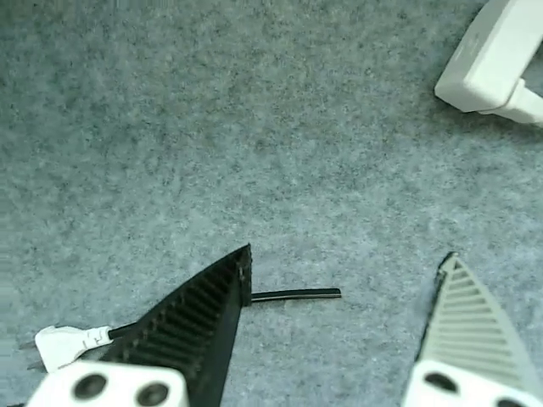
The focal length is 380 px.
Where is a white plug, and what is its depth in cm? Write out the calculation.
Location: (61, 345)
Endpoints: (40, 353), (94, 328)
Apparent size = sqrt((94 - 40)^2 + (353 - 328)^2) = 60 px
Physical size: about 3.2 cm
Distance = focal length * physical size / apparent size = 380 * 3.2 / 60 = 20.3 cm
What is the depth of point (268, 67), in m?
0.188
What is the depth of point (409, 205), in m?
0.195
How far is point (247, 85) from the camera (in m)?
0.190
